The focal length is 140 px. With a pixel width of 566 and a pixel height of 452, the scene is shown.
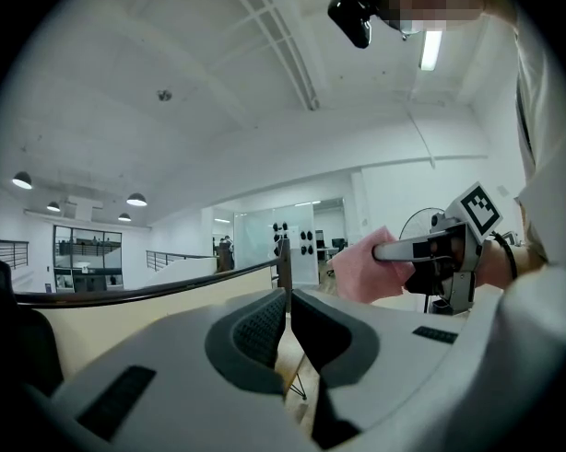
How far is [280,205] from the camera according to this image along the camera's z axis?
444.3 cm

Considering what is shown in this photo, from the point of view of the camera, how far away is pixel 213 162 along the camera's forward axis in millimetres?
2866

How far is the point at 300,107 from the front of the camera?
6.657 feet

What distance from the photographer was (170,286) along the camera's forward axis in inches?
24.97

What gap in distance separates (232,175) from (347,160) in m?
2.106

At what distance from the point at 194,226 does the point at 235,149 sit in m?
2.322

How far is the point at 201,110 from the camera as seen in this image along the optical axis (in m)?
1.871

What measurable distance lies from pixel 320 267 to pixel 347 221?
6.105 ft

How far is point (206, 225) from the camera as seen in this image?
347.2 cm

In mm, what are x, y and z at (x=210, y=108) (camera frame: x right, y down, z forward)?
(-1319, -2116, 1866)

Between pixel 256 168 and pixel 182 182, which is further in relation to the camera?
pixel 182 182

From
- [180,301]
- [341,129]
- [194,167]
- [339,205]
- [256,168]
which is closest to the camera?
[180,301]

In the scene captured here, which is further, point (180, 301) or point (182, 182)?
point (182, 182)

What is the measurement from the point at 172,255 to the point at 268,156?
415.5 centimetres

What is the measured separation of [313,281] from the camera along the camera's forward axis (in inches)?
149.55

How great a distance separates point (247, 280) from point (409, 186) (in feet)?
7.218

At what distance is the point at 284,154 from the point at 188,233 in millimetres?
3366

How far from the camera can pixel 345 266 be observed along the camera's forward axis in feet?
0.592

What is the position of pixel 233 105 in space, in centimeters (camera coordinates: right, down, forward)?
(-88.7, -213.4, 190.3)

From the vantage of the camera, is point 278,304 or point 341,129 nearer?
point 278,304

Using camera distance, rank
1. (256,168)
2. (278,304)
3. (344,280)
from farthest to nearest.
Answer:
(256,168) → (344,280) → (278,304)

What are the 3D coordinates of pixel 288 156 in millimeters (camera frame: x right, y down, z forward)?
(80, -1139, 2097)

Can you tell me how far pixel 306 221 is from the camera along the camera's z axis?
4035 mm
